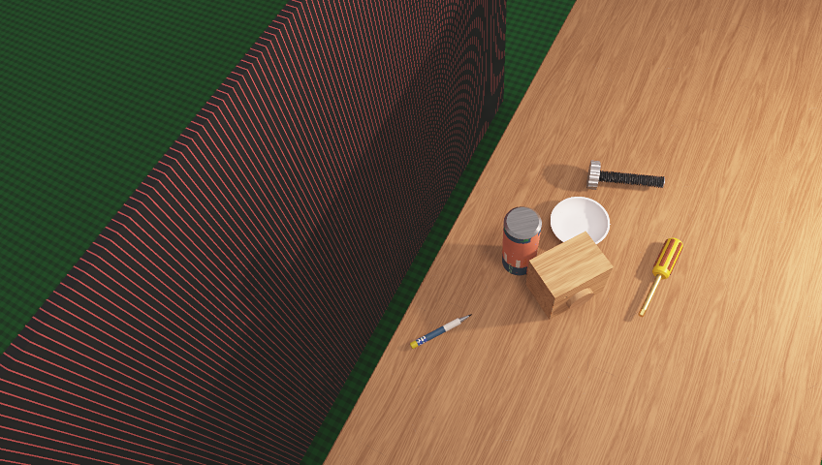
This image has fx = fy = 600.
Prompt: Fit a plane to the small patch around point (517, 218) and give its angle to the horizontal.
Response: 0°

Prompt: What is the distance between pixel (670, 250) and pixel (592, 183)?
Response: 15.9 cm

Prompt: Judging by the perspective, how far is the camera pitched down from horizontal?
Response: 61°

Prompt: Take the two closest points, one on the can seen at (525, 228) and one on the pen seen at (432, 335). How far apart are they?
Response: 9.1 cm

